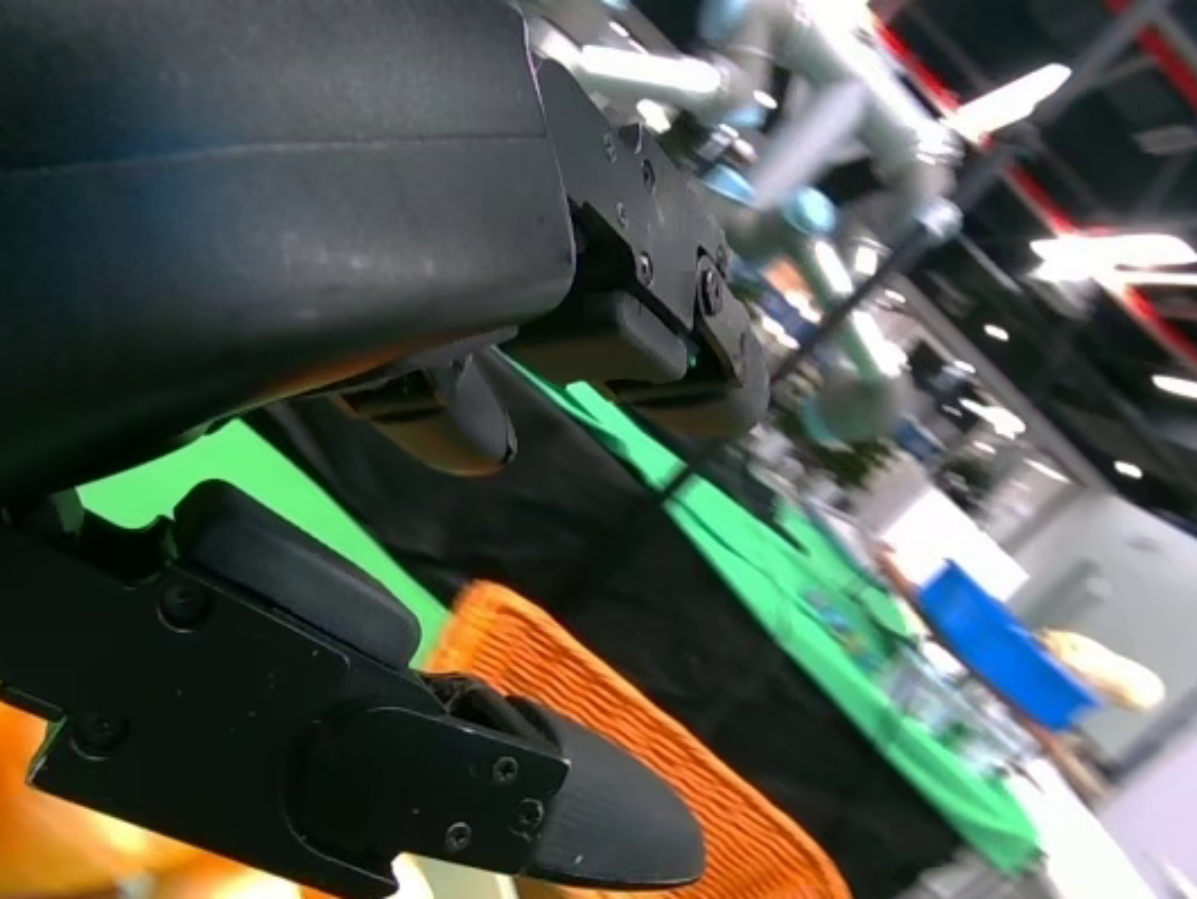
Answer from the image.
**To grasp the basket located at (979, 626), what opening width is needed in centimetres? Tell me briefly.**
Around 7.3 centimeters across.

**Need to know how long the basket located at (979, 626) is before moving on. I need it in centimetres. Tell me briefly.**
It's about 23.4 centimeters long.

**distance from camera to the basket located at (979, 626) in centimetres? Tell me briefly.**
Close to 109.2 centimeters.

